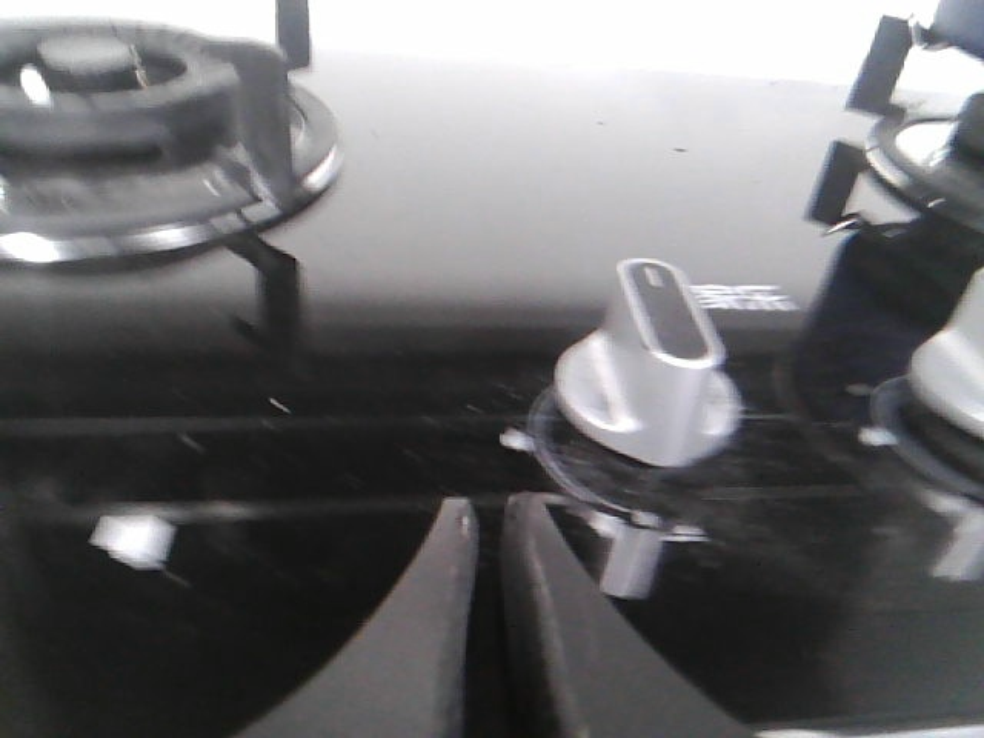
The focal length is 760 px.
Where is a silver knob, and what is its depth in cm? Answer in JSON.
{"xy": [643, 391], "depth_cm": 16.8}
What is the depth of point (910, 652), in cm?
15.1
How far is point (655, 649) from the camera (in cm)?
14.7
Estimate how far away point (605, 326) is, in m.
0.191
